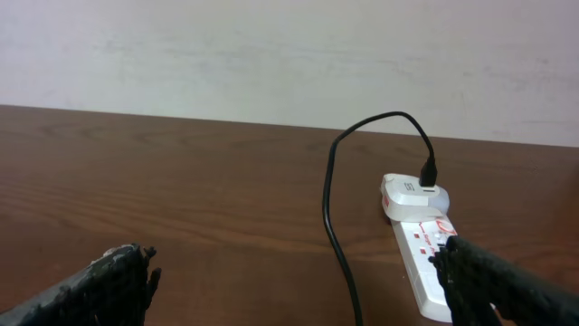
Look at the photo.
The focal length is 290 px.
- By how much should the gripper move forward to bring its tips level with the white adapter @ column 414, row 204?
- about 209 mm
- What's the horizontal offset of the white adapter @ column 414, row 204 from the tool tip in this view?
- 142 mm to the right
